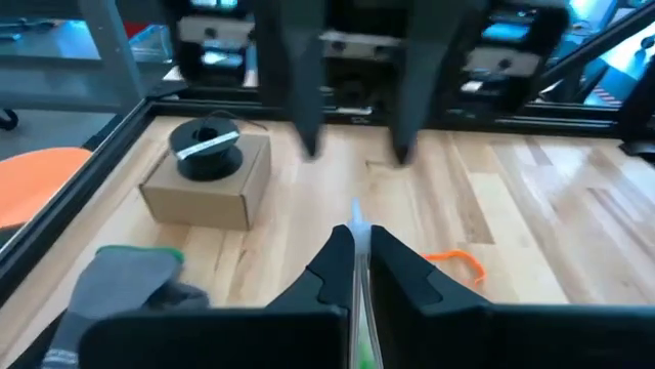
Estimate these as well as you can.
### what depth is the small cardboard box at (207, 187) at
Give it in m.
0.321 m

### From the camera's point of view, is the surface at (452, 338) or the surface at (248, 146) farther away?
The surface at (248, 146)

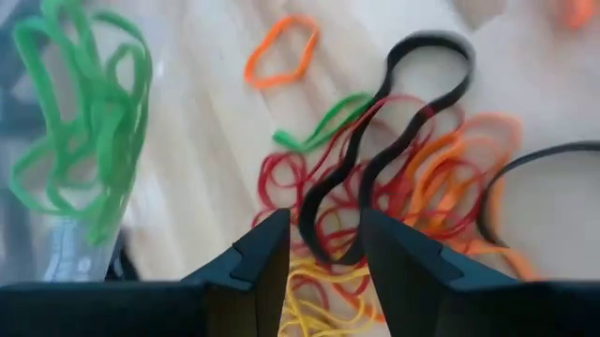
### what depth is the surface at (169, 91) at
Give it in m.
0.280 m

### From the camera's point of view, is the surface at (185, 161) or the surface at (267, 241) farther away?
The surface at (185, 161)

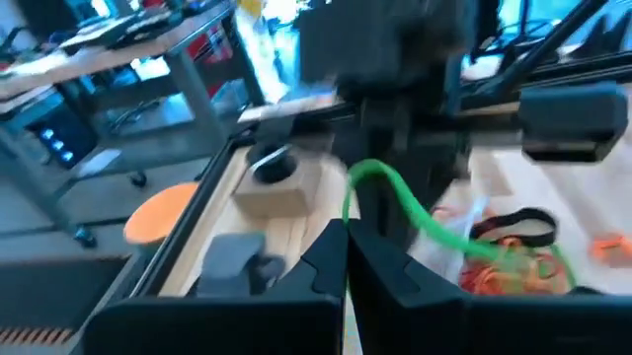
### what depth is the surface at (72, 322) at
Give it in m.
1.508 m

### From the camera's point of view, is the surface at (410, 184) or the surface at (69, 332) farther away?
The surface at (69, 332)

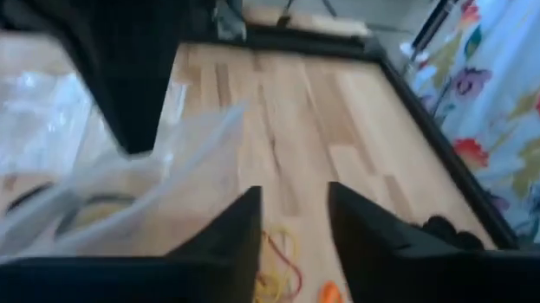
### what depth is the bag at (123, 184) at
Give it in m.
0.294 m

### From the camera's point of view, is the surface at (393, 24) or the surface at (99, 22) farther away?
The surface at (393, 24)

